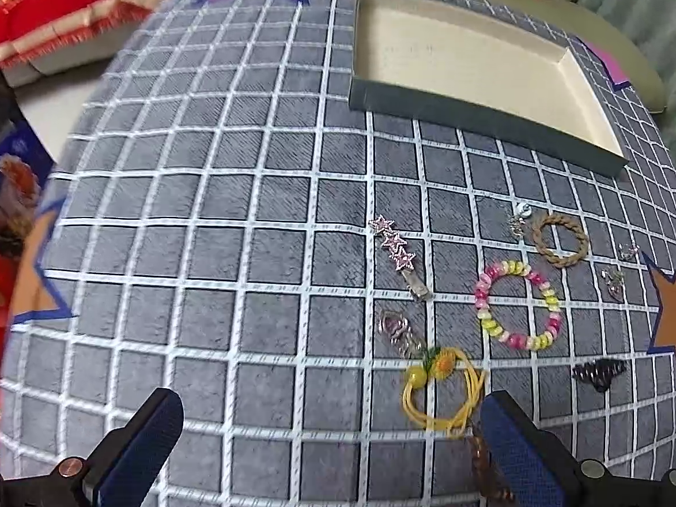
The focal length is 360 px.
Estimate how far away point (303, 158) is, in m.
0.24
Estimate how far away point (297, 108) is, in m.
0.26
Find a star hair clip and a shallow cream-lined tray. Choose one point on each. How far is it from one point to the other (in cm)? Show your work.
Star hair clip: at (394, 242), depth ≈ 22.4 cm
Shallow cream-lined tray: at (429, 60), depth ≈ 29.4 cm
Offset across the image ≈ 20.9 cm
Depth offset = 29.4 − 22.4 = 7.0 cm
Total distance = √(offset across the image² + depth offset²) = √(20.9² + 7.0²) = 22.0 cm
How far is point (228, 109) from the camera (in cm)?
25.7
